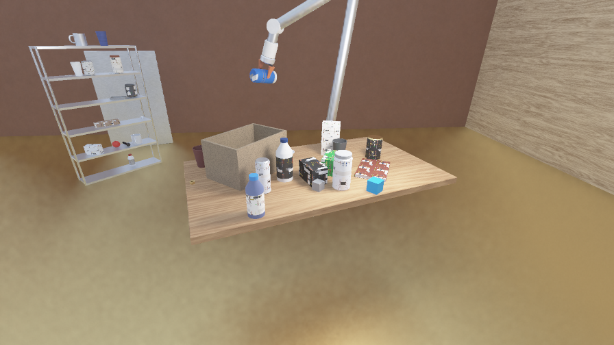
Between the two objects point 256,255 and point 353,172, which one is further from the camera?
point 256,255

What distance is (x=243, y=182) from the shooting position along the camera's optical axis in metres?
1.09

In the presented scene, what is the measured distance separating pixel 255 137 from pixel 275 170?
217 millimetres

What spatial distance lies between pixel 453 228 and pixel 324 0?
1677 mm

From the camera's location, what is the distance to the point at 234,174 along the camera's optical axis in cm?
107.9

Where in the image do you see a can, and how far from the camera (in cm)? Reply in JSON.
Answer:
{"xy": [373, 147], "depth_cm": 135.8}

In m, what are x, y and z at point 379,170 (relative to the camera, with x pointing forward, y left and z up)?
(1.246, -0.319, 0.008)

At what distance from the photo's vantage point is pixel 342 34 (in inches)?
50.74

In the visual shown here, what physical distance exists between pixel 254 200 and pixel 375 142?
2.315ft

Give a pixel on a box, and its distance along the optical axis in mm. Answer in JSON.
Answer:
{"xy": [329, 134], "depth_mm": 1388}

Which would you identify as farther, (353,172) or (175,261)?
(175,261)

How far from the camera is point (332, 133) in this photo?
4.538 ft

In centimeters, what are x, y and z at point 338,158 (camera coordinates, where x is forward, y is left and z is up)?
(105.5, -11.7, 5.3)

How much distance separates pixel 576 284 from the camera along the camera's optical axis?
1546 mm

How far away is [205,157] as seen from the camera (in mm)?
1143

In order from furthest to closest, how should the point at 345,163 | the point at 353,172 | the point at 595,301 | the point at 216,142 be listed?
the point at 595,301 → the point at 353,172 → the point at 216,142 → the point at 345,163

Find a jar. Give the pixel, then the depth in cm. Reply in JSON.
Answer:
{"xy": [262, 76], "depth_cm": 144.2}

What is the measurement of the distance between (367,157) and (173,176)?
2.02 meters

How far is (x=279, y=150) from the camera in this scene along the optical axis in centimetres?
112.0

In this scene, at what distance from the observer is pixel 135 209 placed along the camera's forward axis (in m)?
2.16
